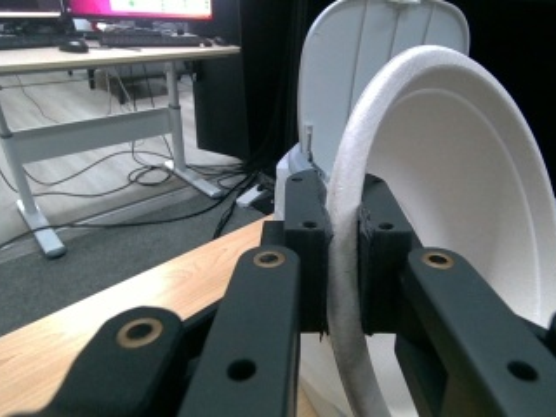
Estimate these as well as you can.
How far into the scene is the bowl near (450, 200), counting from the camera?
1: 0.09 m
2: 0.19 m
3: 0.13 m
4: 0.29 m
2
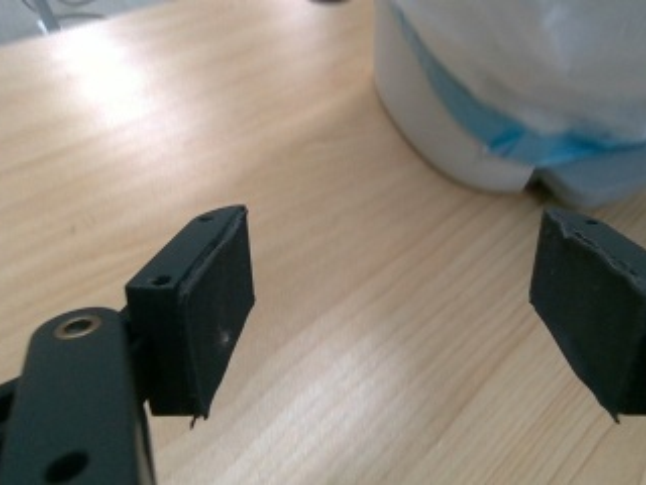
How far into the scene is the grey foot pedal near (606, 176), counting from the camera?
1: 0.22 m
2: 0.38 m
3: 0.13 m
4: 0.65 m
1
